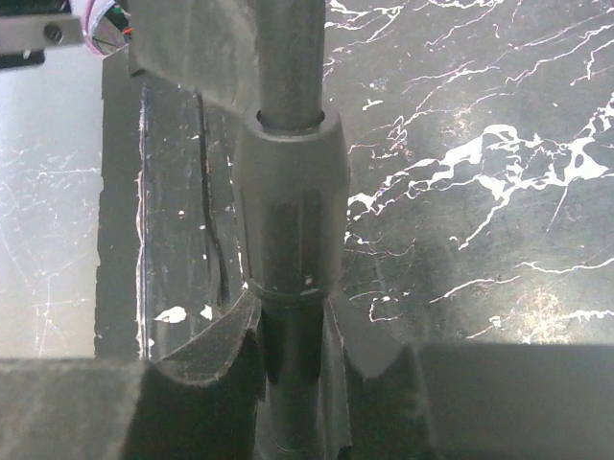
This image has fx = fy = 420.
What depth does the camera see the spot at pixel (561, 333) at? In mm, please. 230 mm
What depth does the camera see the spot at pixel (174, 325) at? In mm, please. 332 mm
What depth does the camera see the spot at pixel (50, 317) at? In mm, please. 386 mm
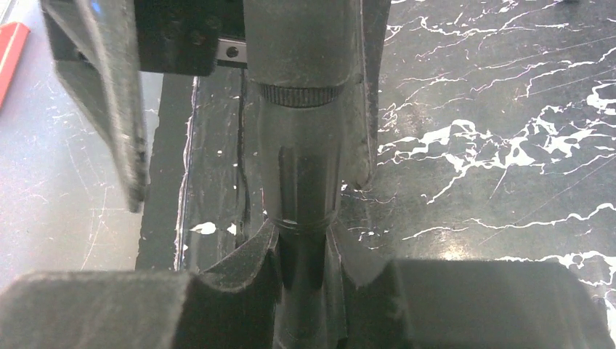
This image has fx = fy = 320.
What depth does the camera see the spot at pixel (59, 33) at? In mm, please. 113 mm
What depth does the camera see the spot at pixel (271, 124) at? In mm, please. 77 mm
What depth does the camera see the spot at pixel (17, 120) at? In mm, please. 515 mm
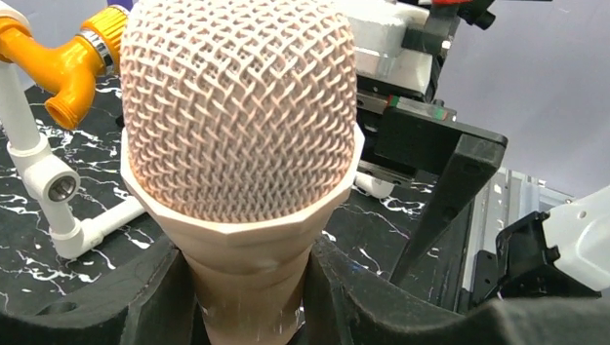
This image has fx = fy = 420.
What depth does the camera see the spot at pixel (152, 42) at? In mm, please. 66 mm
What depth does the camera see the spot at pixel (279, 323) at? In mm, please. 125 mm
What depth does the camera see the spot at pixel (525, 83) at? In mm, please. 615 mm
